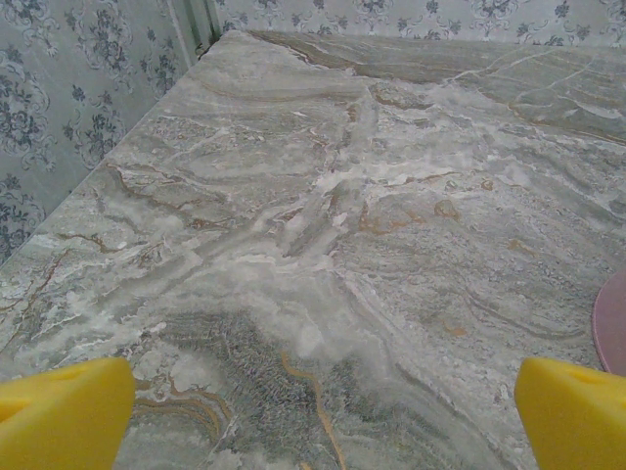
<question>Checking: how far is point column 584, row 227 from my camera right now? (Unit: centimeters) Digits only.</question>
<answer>20.5</answer>
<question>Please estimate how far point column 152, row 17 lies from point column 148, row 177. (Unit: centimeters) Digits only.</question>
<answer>22.7</answer>
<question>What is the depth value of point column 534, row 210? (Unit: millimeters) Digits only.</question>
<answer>215</answer>
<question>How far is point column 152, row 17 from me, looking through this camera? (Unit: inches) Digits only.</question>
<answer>15.1</answer>
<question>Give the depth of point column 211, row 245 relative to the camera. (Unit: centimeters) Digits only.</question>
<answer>21.5</answer>
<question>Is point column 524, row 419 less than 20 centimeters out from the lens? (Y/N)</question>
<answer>Y.</answer>
